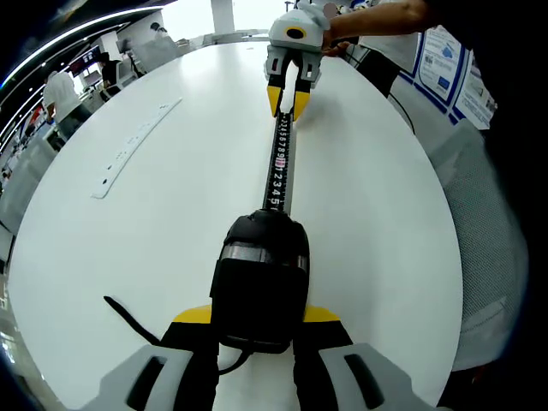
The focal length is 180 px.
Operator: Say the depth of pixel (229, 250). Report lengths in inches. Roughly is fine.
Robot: 3 in
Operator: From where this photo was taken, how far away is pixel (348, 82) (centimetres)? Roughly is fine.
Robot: 42 cm
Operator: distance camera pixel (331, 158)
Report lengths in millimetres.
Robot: 229 mm
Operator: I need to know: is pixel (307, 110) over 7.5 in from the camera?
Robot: yep
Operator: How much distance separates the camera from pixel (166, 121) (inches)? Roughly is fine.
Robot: 12 in
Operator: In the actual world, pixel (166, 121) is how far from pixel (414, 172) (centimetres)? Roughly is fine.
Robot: 48 cm
